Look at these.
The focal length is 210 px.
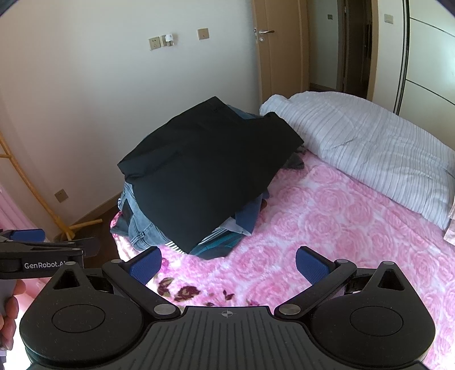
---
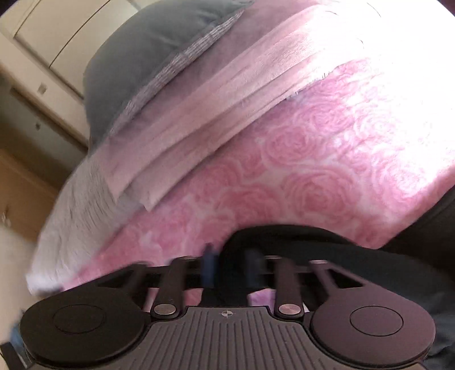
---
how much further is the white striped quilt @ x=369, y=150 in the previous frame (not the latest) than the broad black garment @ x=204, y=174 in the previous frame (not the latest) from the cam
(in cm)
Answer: 21.3
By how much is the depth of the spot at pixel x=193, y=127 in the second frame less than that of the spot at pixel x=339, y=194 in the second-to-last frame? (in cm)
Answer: 26.8
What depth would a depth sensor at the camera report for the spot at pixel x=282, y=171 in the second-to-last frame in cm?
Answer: 80.8
